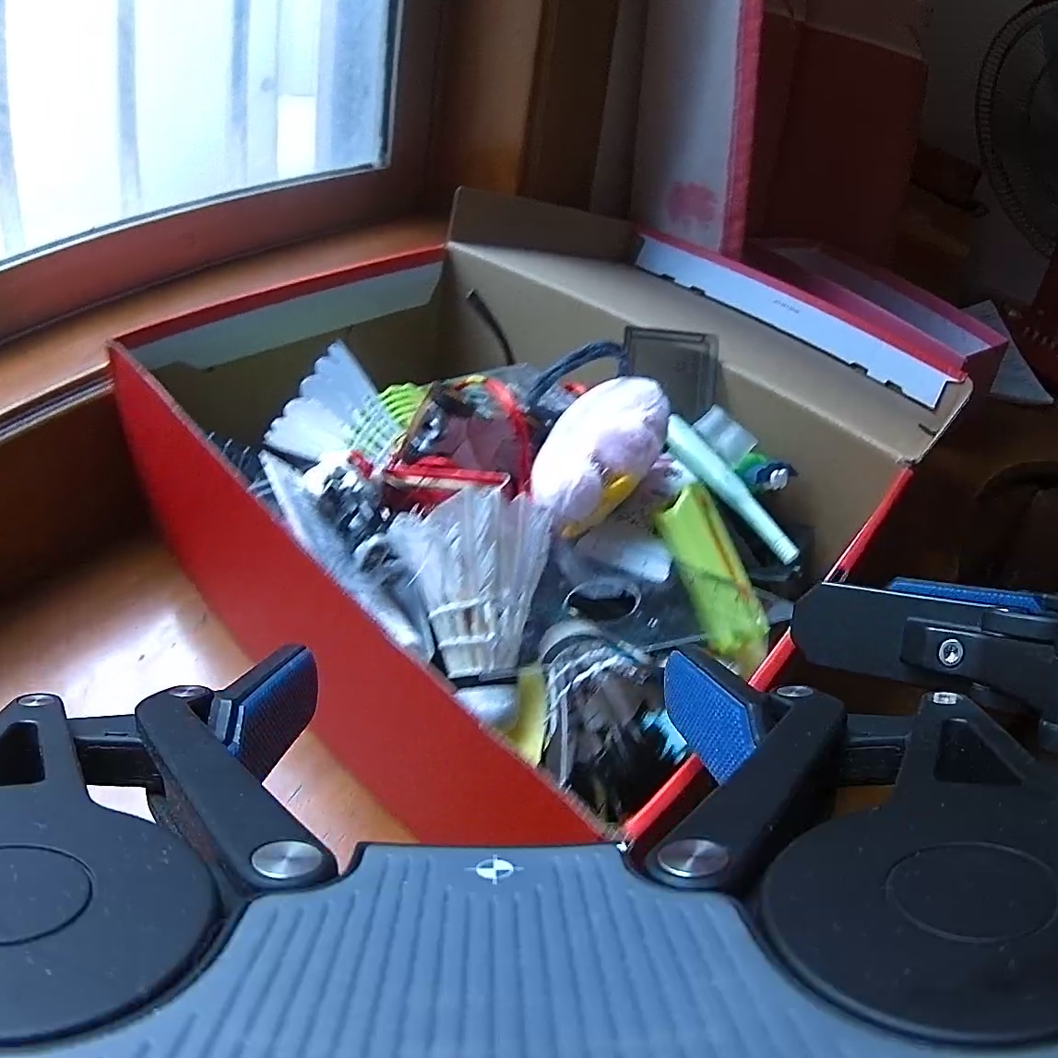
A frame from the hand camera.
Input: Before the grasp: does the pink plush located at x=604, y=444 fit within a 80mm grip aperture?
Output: yep
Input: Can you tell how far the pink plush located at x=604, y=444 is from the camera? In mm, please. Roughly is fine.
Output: roughly 259mm
